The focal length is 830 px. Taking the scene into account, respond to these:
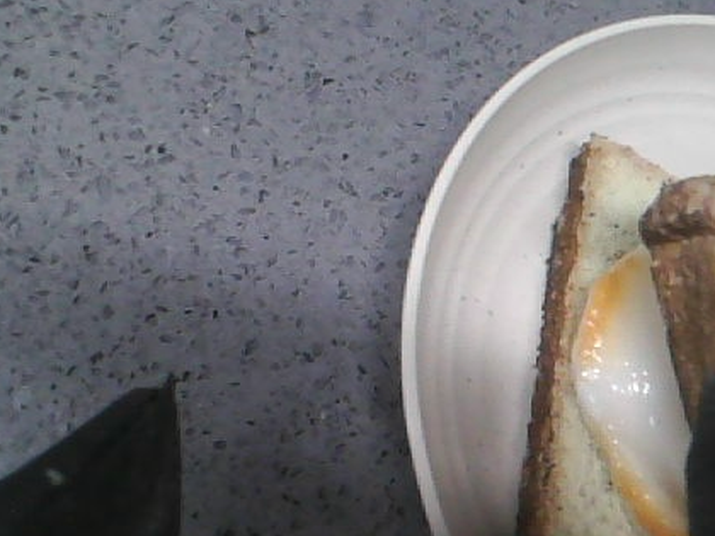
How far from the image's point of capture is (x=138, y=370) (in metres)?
0.186

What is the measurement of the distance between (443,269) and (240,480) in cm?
6.5

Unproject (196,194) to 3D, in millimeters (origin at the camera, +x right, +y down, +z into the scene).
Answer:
(-38, -17, 201)

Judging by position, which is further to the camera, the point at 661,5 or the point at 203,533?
the point at 661,5

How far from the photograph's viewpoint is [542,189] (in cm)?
21.6

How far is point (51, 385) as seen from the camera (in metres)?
0.182

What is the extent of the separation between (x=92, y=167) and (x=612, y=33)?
5.17 inches

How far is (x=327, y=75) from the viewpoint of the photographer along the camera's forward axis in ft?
0.715

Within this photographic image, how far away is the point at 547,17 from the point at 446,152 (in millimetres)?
58

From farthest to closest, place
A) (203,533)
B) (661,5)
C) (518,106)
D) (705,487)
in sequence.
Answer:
1. (661,5)
2. (518,106)
3. (203,533)
4. (705,487)

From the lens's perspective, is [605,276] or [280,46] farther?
[280,46]

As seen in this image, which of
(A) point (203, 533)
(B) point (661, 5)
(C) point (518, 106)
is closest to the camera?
(A) point (203, 533)

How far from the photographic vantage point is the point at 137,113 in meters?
0.203

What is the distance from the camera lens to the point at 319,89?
0.709 ft

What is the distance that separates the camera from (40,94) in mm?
200

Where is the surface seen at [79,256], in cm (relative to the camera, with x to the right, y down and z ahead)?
(-6.1, -0.3, 19.1)

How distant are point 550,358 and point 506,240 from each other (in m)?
0.034

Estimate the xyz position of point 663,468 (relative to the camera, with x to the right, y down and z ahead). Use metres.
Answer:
(0.067, 0.044, 0.181)

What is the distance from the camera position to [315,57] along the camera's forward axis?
0.219 meters

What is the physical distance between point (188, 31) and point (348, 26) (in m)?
0.042

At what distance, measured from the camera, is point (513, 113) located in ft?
0.666

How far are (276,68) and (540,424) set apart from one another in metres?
0.110

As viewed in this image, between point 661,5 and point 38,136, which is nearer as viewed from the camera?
point 38,136
